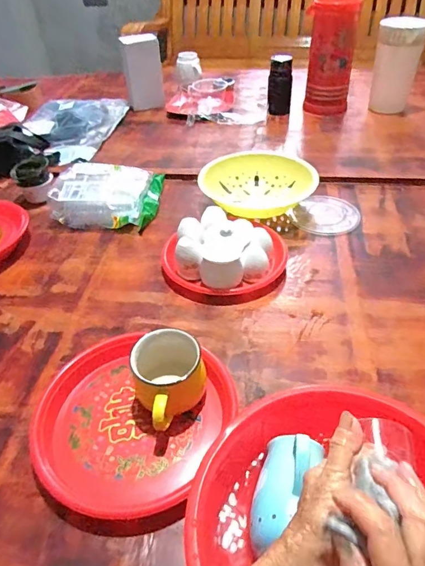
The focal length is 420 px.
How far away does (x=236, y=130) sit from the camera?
1211 millimetres

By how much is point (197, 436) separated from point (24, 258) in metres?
0.513

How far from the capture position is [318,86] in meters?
1.255

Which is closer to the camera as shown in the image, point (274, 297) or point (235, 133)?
point (274, 297)

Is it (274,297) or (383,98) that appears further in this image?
(383,98)

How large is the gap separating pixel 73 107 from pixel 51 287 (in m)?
0.760

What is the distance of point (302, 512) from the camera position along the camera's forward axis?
322 millimetres

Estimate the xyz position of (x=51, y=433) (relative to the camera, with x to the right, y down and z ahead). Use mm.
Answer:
(-205, 191, 535)

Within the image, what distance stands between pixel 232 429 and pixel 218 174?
69.1 centimetres

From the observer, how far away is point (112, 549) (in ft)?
1.441

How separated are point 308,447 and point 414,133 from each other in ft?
3.338

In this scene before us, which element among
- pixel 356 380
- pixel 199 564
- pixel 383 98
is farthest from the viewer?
pixel 383 98

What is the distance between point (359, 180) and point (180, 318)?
22.92 inches

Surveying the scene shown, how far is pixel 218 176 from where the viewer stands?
3.254 feet

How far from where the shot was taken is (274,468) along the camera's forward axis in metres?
0.423

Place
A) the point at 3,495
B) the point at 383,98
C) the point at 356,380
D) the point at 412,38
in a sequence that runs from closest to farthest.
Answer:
the point at 3,495 < the point at 356,380 < the point at 412,38 < the point at 383,98

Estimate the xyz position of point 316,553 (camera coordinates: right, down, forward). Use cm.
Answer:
(7.5, 19.5, 30.2)

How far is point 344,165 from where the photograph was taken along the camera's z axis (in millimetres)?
1024

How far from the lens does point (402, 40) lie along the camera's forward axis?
3.738ft

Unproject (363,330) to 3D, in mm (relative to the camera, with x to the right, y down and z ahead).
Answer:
(233, 73, 650)

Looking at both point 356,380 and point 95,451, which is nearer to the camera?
point 95,451

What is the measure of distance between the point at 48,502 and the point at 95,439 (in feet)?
0.275

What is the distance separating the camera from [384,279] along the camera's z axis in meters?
0.736
